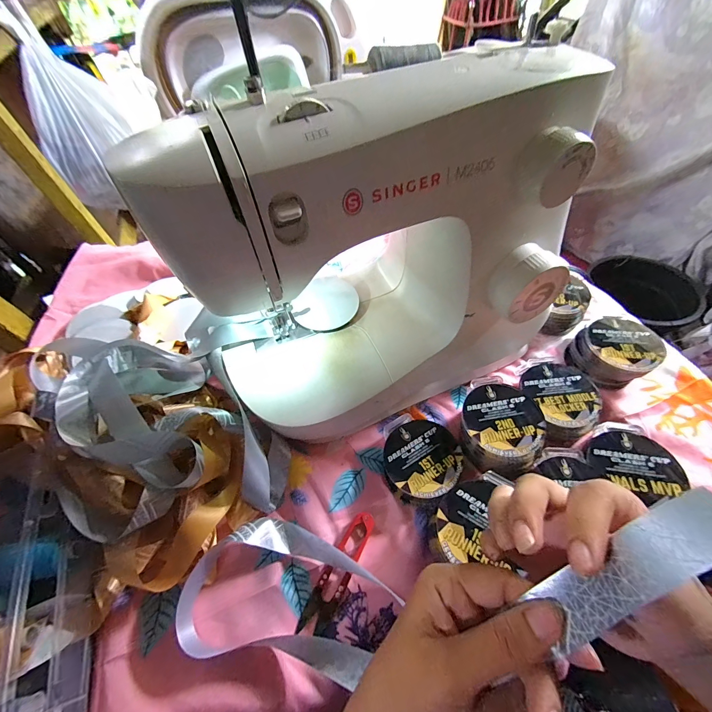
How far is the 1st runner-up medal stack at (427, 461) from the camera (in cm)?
32.6
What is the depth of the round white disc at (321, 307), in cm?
35.8
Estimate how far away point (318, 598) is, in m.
0.280
